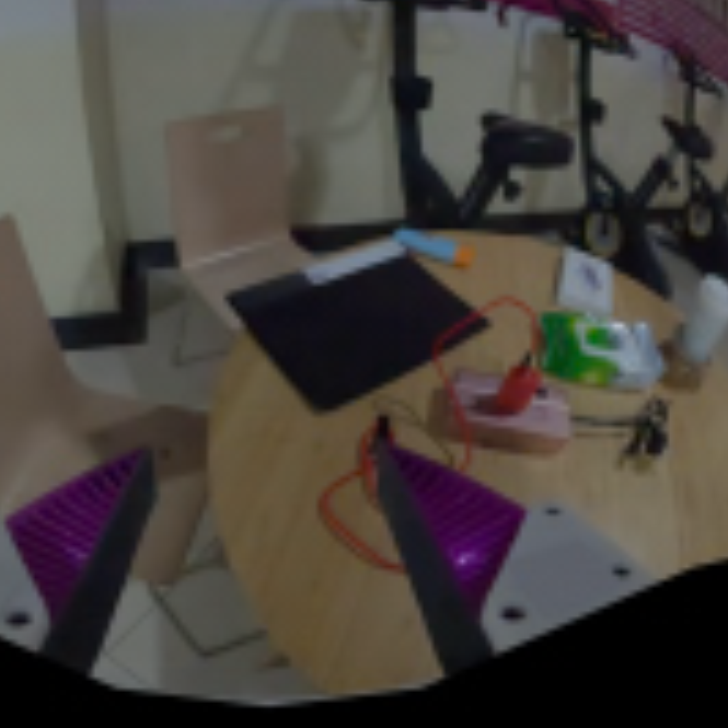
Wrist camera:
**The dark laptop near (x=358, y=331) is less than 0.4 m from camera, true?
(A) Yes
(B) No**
B

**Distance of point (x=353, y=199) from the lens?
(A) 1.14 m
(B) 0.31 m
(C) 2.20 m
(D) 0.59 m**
C

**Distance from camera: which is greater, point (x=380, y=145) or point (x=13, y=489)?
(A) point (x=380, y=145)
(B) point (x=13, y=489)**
A

